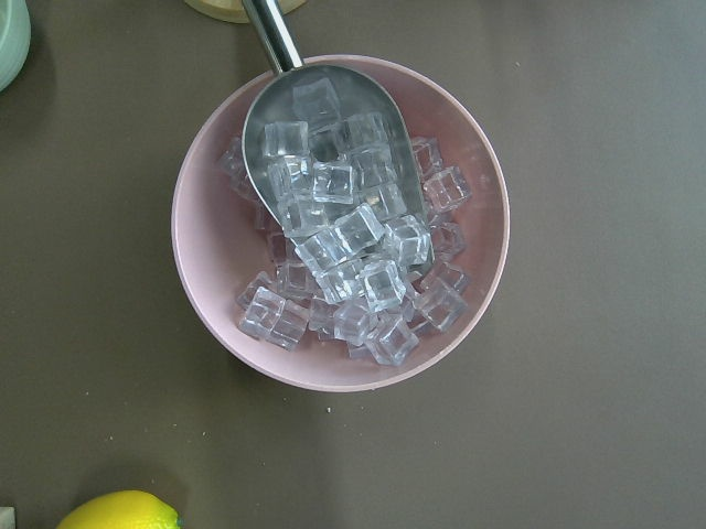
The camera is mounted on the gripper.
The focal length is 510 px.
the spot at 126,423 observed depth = 40cm
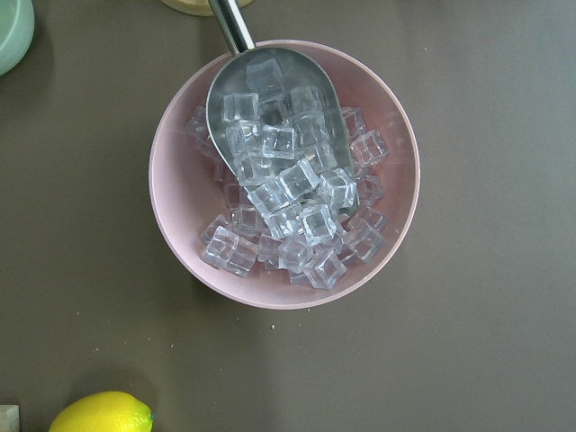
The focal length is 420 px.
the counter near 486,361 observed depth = 39cm
